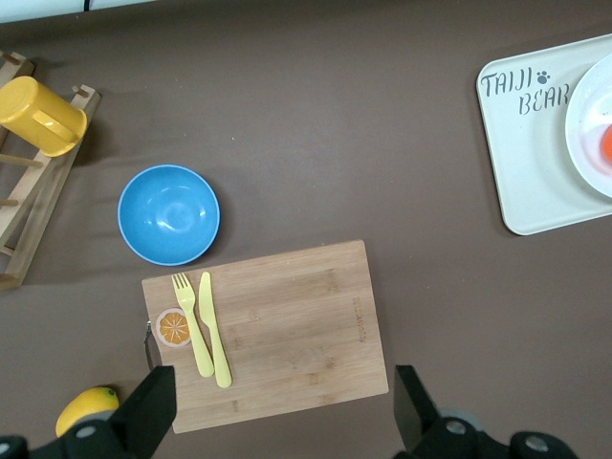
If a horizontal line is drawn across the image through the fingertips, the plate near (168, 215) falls above it.
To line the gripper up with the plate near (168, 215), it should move 19 centimetres to the left and 6 centimetres up.
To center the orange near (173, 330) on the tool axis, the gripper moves 19 centimetres to the left and 11 centimetres down.
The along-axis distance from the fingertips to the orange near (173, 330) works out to 36 centimetres.
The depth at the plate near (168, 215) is 53 centimetres.
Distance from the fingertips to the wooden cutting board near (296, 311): 38 centimetres.
